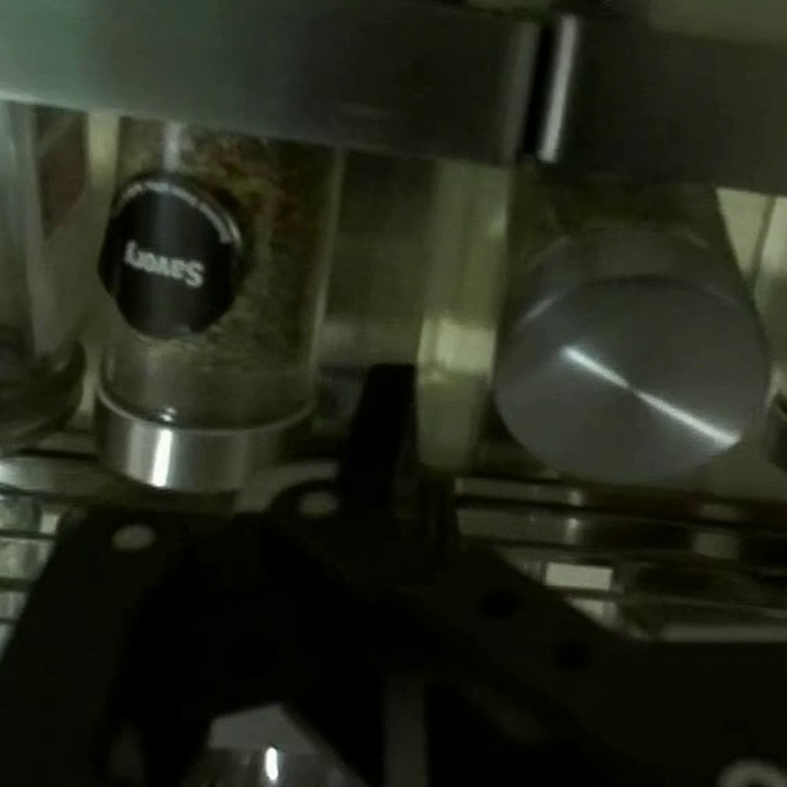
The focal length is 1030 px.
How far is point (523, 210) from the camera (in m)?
0.189
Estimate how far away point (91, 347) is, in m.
0.231
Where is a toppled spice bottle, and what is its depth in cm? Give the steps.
Pixel: (220, 229)
Endpoints: (110, 299), (317, 323)
Apparent span = sqrt((317 - 110)**2 + (323 - 299)**2) = 208 px
Actual span ~ 3.9 cm
Distance = focal length * actual span / apparent span = 1030 * 3.9 / 208 = 19.3 cm
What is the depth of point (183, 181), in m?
0.181
